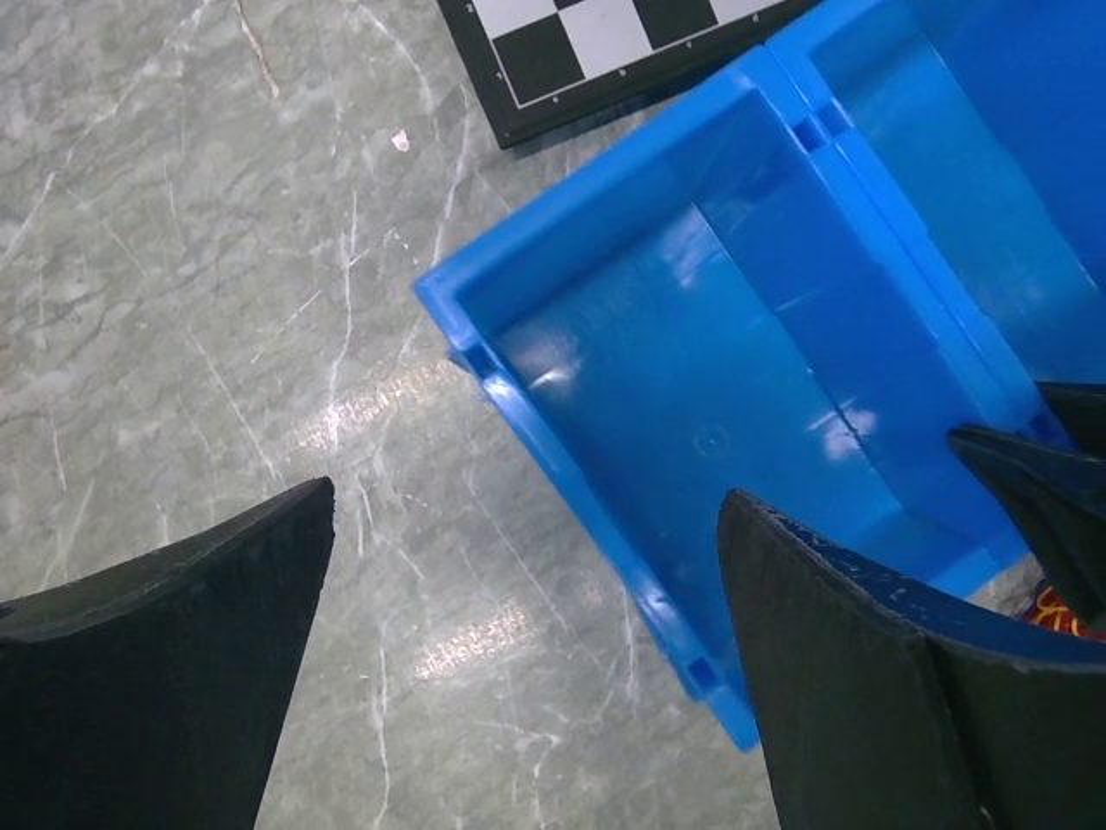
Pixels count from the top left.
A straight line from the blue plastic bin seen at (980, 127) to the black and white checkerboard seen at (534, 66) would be 23.5 centimetres long.
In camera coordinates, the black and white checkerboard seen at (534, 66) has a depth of 32.5 centimetres.
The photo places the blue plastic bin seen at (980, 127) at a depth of 35.0 centimetres.
